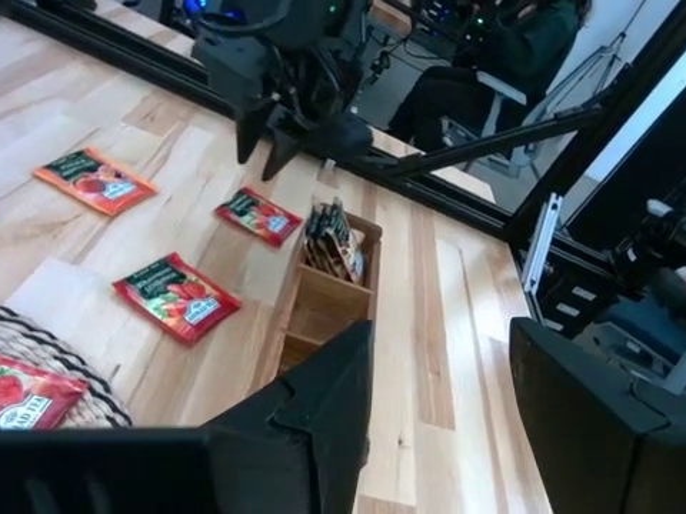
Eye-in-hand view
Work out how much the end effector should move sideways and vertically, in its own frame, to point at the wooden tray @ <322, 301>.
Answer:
left by 0.083 m, then down by 0.120 m
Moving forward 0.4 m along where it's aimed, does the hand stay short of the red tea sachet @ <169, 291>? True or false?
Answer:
false
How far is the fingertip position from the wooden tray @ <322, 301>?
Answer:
0.315 m
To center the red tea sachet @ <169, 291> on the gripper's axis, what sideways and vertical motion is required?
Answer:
left by 0.196 m, then down by 0.092 m
